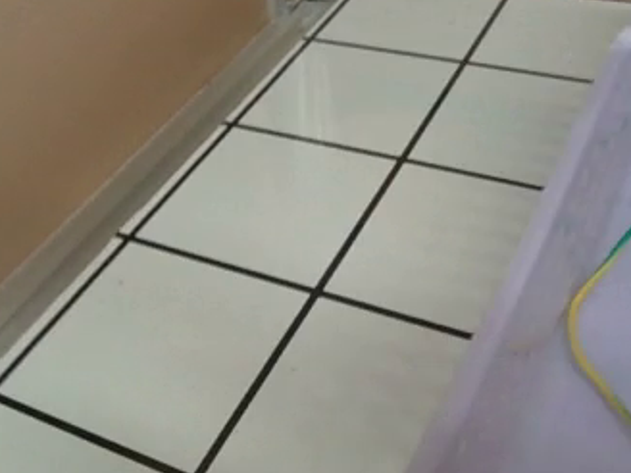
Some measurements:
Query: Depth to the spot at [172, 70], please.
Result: around 20 inches
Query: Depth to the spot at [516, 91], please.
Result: around 17 inches
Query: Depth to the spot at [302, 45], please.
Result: around 19 inches
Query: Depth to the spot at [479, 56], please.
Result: around 18 inches
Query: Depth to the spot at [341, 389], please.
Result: around 11 inches
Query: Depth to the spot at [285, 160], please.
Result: around 16 inches
